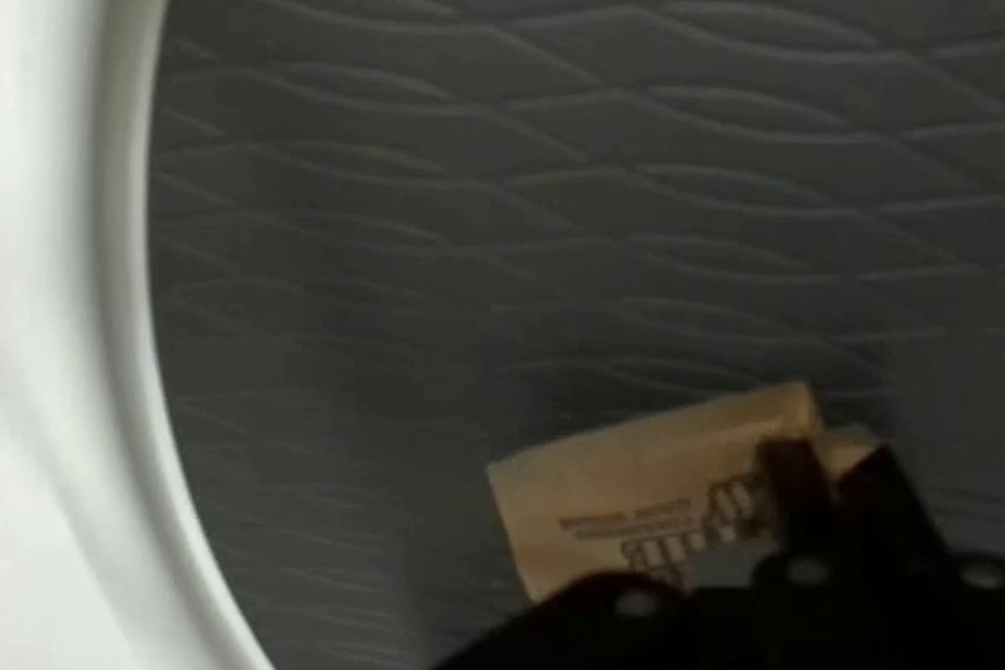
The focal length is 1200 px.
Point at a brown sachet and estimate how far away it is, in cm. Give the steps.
Location: (611, 491)
Endpoints: (509, 547), (874, 452)
Apparent size = sqrt((874 - 509)**2 + (547 - 452)**2) = 377 px
True size ~ 5.2 cm
Depth = focal length * true size / apparent size = 1200 * 5.2 / 377 = 16.6 cm
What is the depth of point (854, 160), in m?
0.141
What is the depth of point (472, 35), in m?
0.137
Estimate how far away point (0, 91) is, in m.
0.162
